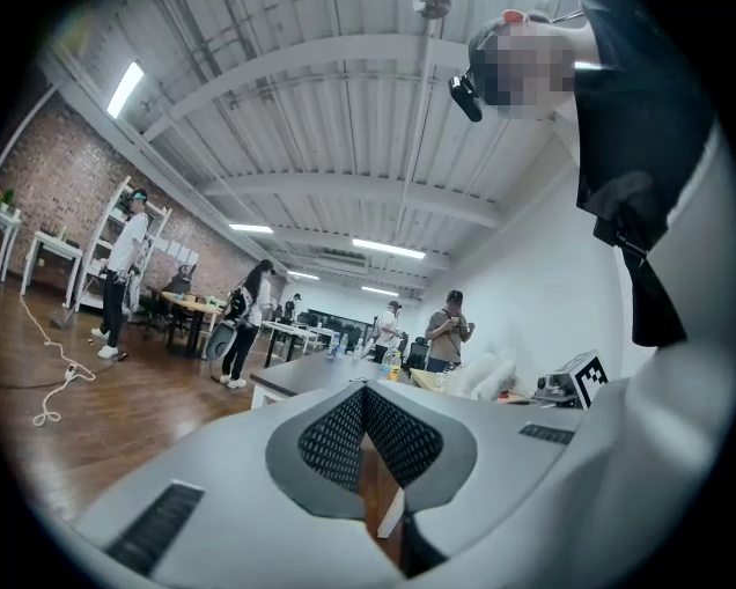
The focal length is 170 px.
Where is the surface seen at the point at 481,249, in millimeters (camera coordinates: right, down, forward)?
(1809, -709, 2457)

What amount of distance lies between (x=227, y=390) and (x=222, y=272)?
3.513m

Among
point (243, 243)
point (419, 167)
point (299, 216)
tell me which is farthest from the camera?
point (243, 243)

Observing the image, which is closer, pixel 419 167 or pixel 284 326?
pixel 419 167

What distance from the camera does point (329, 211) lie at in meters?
3.035

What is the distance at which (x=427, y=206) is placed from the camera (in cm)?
202.1

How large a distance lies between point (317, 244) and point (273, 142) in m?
2.270

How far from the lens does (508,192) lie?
5.570 feet

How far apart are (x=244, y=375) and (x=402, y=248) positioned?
2.962 meters

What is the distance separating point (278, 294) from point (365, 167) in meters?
4.309

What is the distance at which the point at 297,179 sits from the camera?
210.7cm

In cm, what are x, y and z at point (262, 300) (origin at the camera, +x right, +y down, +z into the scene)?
(-113.0, 6.6, 170.3)

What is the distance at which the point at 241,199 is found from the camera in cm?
288.3

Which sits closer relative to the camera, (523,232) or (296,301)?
(523,232)

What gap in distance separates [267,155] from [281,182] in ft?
1.440

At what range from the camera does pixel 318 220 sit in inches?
133.03

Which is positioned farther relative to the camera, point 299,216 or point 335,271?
point 335,271

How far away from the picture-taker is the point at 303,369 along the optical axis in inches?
36.22

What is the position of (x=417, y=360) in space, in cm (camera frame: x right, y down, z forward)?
(125.1, 168.2, 423.4)

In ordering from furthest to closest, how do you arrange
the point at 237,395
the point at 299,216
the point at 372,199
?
the point at 299,216 > the point at 372,199 > the point at 237,395

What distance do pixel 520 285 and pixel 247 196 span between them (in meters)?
4.656

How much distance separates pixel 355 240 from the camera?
9.011 feet

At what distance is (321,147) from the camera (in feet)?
5.620
